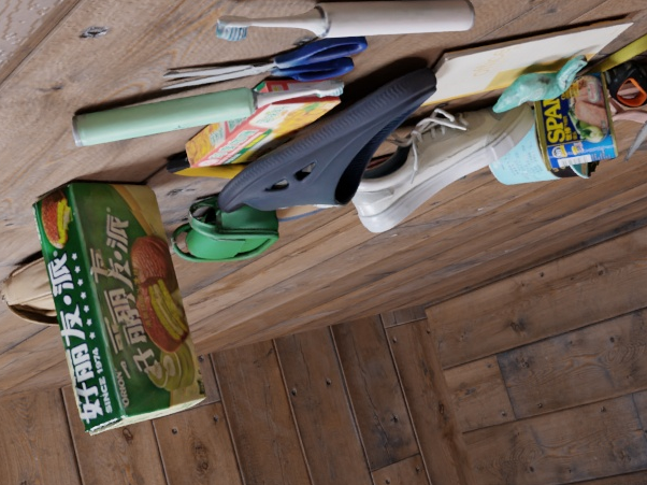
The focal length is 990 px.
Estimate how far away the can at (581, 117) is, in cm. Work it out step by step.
Opposite edges: (579, 77), (599, 162)
Actual size across the line of sight ≈ 9.9 cm
Size in pixels = √((599 − 579)² + (162 − 77)²) = 87 px
Depth = focal length × actual size ÷ size in pixels = 990 × 9.9 ÷ 87 = 112.7 cm
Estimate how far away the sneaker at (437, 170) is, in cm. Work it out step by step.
Opposite edges: (358, 217), (530, 105)
Actual size across the line of sight ≈ 23.8 cm
Size in pixels = √((530 − 358)² + (217 − 105)²) = 205 px
Depth = focal length × actual size ÷ size in pixels = 990 × 23.8 ÷ 205 = 114.9 cm
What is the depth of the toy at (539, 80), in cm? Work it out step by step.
Opposite edges: (493, 111), (585, 56)
Actual size across the line of sight ≈ 11.5 cm
Size in pixels = √((585 − 493)² + (111 − 56)²) = 107 px
Depth = focal length × actual size ÷ size in pixels = 990 × 11.5 ÷ 107 = 106.4 cm
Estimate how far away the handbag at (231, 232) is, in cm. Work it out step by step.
Opposite edges: (170, 236), (278, 236)
Actual size across the line of sight ≈ 13.7 cm
Size in pixels = 278 − 170 = 108 px
Depth = focal length × actual size ÷ size in pixels = 990 × 13.7 ÷ 108 = 125.6 cm
